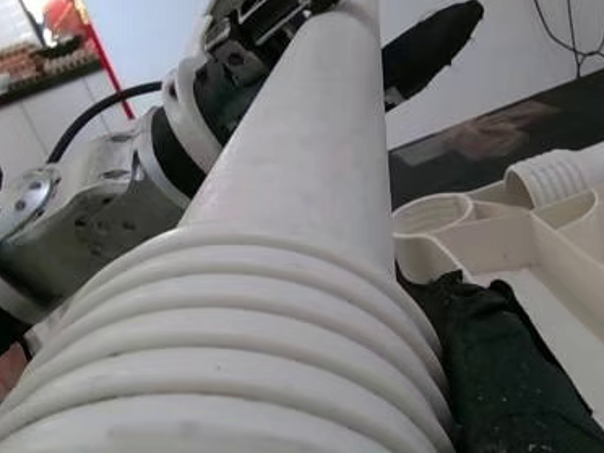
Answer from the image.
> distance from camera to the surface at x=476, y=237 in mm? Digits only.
321
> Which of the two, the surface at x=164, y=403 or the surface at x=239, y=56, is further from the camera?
surface at x=239, y=56
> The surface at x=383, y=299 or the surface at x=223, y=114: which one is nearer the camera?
surface at x=383, y=299
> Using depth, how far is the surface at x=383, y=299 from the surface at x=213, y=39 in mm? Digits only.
209
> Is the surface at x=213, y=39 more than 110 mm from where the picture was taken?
Yes
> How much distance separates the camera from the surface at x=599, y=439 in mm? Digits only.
61
